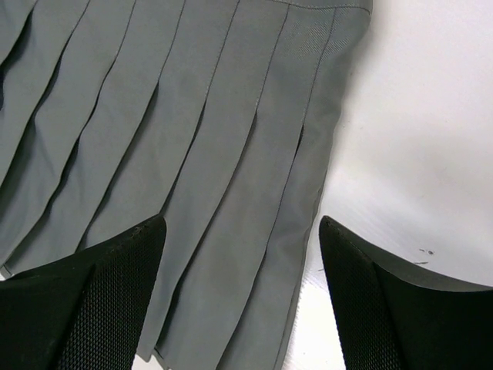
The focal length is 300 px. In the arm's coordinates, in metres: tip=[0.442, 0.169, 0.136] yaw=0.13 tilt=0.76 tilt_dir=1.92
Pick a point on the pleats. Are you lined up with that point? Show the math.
Pleats: pixel (193, 116)
Spot straight below the gripper: (275, 186)
Error right in the image ≈ -0.074 m
Error up in the image ≈ 0.061 m
Image right, in the arm's axes = (cos(yaw), sin(yaw)) = (cos(0.13), sin(0.13)) = (0.992, 0.130)
Image up, in the arm's axes = (-sin(yaw), cos(yaw)) = (-0.130, 0.992)
Move = error right · image right + error up · image up = -0.074 · (0.992, 0.130) + 0.061 · (-0.130, 0.992) = (-0.081, 0.051) m
New position = tip + move = (0.442, 0.169) + (-0.081, 0.051) = (0.361, 0.220) m
Distance to move = √((-0.081)² + 0.051²) = 0.096 m
Lined up (within 0.02 m)? 0.096 ≥ 0.02, so no
